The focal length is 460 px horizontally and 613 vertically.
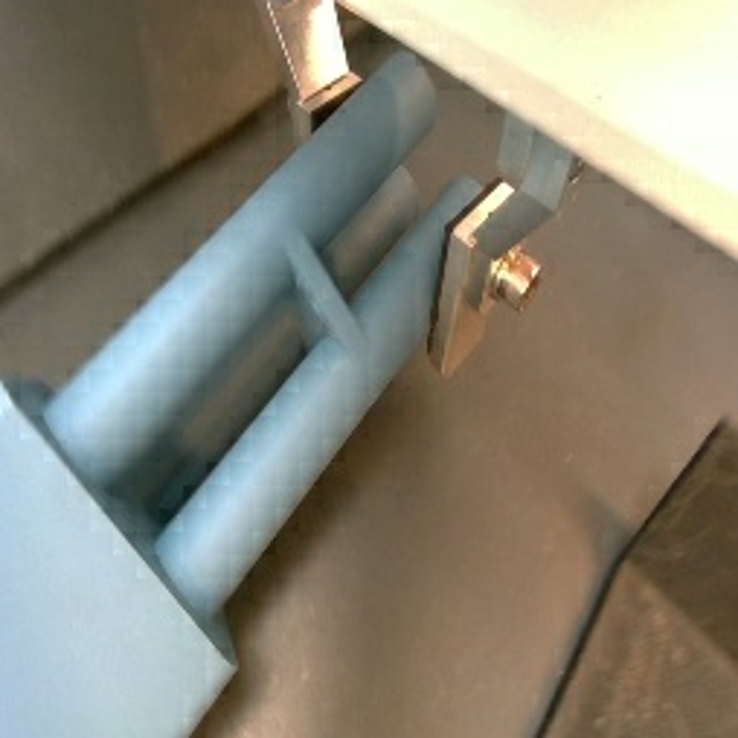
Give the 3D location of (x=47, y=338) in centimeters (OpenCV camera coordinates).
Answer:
(-12.0, -0.9, 16.7)

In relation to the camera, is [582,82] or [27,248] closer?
[582,82]

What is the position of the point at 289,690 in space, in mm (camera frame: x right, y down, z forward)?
(-22, 67, 125)

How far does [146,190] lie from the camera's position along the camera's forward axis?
19.5 cm

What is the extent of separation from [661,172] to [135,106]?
0.196 meters

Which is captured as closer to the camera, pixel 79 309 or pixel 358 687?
pixel 358 687

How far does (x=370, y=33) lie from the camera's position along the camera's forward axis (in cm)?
25.5

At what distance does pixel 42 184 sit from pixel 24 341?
4.6 cm

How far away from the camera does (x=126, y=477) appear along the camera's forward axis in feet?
0.350

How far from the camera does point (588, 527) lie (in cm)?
14.8

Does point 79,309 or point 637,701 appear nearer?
point 637,701

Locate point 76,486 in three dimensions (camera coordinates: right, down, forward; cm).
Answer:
(-6.2, 1.9, 9.4)

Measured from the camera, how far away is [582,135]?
0.066m

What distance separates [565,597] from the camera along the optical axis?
139 mm

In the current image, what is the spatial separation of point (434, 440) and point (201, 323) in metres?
0.085

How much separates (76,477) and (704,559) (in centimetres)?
16.1

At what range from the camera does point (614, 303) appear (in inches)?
7.38

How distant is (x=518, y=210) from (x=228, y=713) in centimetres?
12.4

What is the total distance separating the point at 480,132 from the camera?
9.03 inches

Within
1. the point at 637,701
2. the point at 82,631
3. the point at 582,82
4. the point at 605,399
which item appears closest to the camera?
the point at 582,82

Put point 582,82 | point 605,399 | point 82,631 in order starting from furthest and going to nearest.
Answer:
point 605,399 → point 82,631 → point 582,82

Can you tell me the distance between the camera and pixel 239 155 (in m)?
0.213
